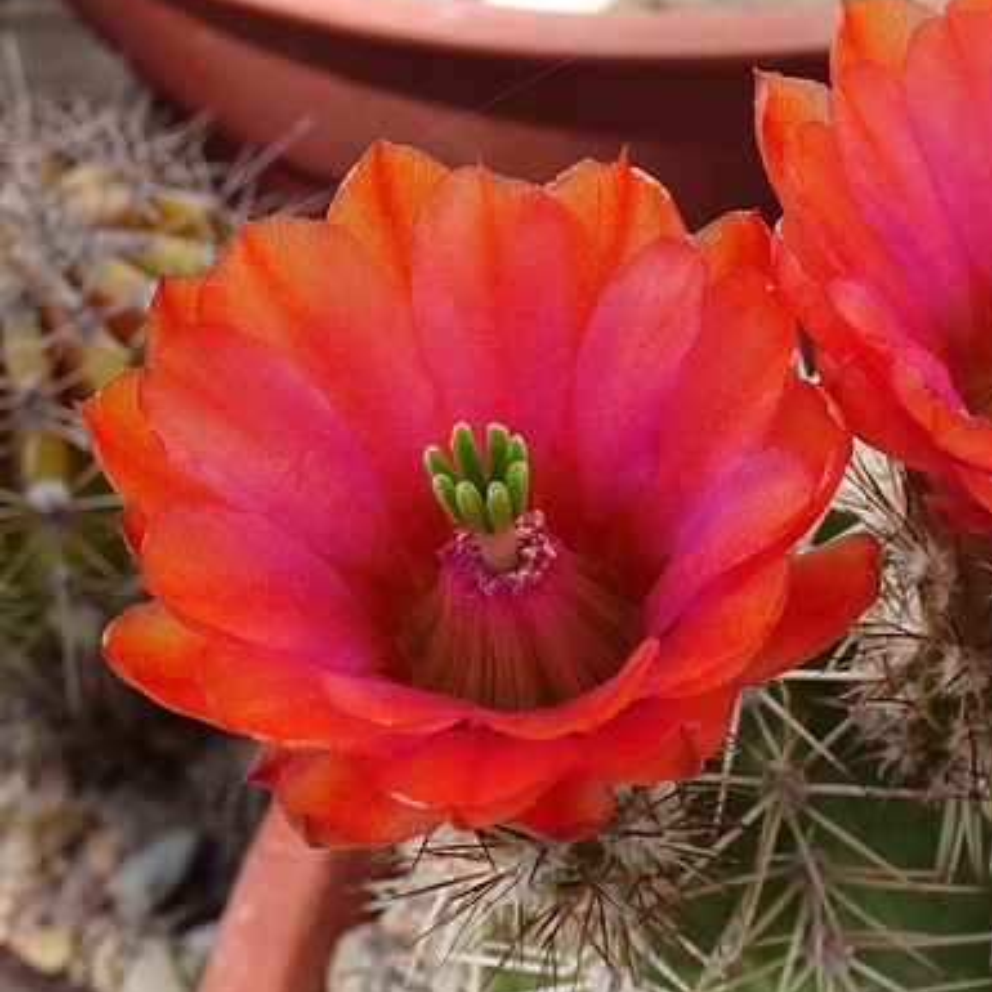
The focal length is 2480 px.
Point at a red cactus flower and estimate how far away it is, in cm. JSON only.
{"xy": [511, 526], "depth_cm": 19.5}
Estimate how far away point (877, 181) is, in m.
0.197
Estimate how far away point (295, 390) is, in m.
0.195
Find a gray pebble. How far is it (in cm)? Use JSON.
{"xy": [153, 874], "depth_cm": 35.8}
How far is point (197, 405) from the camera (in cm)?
19.0
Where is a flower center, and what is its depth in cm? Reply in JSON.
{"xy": [511, 593], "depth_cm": 19.9}
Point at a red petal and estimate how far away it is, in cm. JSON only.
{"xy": [338, 346], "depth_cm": 19.8}
